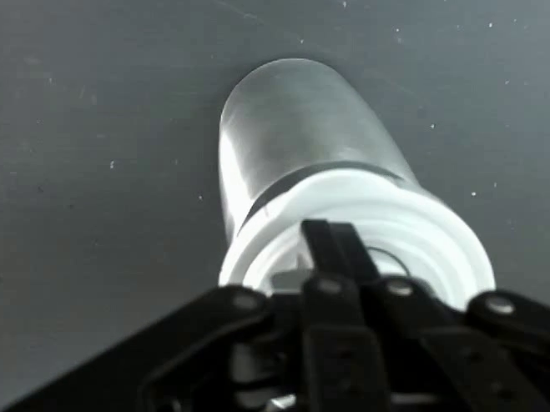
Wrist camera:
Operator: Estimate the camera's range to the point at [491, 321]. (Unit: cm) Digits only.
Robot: 12.1
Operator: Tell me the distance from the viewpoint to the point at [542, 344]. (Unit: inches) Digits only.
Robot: 4.5
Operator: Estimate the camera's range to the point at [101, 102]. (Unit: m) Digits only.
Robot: 0.409
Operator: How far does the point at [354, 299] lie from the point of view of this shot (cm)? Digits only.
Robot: 12.6
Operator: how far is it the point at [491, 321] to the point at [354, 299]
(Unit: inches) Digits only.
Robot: 1.0
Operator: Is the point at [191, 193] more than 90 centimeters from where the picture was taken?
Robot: No.
